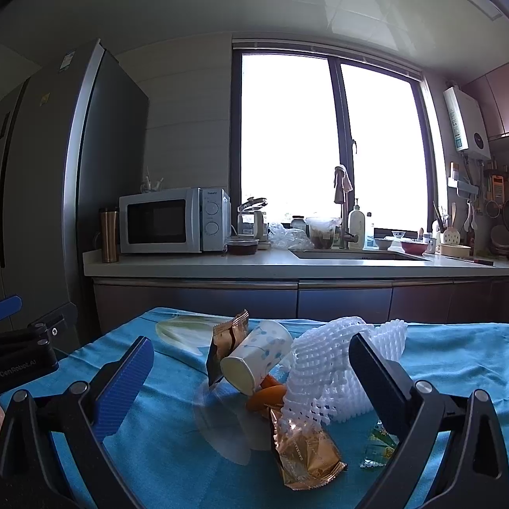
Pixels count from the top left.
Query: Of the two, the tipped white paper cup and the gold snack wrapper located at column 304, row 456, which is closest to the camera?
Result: the gold snack wrapper
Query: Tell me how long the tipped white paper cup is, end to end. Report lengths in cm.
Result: 9.1 cm
